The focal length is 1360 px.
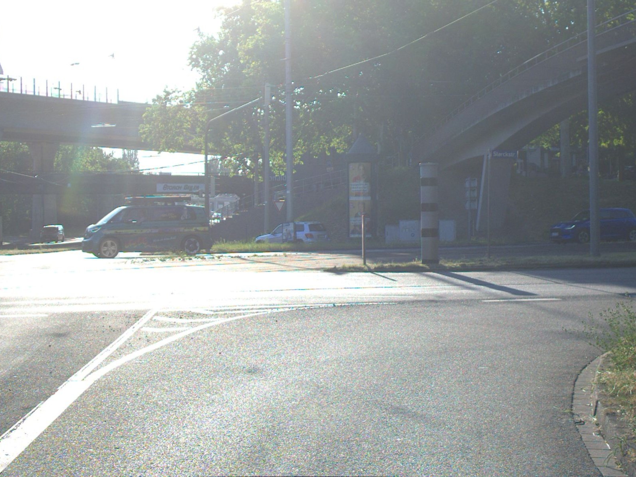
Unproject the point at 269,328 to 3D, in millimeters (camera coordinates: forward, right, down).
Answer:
(17455, -624, 1147)

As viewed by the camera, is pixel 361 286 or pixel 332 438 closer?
pixel 332 438

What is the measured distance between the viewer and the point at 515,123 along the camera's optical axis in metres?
66.7

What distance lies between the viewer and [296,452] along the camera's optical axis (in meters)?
8.63

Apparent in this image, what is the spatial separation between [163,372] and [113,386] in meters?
1.12

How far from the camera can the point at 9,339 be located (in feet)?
52.4

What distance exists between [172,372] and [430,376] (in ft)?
7.92

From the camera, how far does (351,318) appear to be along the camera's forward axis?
1903 centimetres

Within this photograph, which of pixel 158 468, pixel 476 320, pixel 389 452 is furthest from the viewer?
pixel 476 320

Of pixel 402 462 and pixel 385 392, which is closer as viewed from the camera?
pixel 402 462

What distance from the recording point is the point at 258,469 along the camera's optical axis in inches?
317

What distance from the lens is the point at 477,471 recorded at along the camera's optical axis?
813cm

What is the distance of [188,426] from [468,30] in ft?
227

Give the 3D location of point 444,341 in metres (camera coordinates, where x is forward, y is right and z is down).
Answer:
(15.96, 1.48, 1.19)

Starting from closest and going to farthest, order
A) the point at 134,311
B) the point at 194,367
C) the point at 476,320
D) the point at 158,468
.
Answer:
the point at 158,468 → the point at 194,367 → the point at 476,320 → the point at 134,311

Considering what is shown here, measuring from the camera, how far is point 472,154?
7671 cm

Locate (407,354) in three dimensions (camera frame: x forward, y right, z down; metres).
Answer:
(14.58, 0.96, 1.23)

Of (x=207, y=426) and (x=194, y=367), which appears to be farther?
(x=194, y=367)

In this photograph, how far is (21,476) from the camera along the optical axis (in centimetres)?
776

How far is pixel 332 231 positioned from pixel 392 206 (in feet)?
19.3

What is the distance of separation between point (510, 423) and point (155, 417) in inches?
102

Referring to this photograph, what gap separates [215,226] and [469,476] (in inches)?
1655

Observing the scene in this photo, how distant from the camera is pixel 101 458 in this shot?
8.45 m
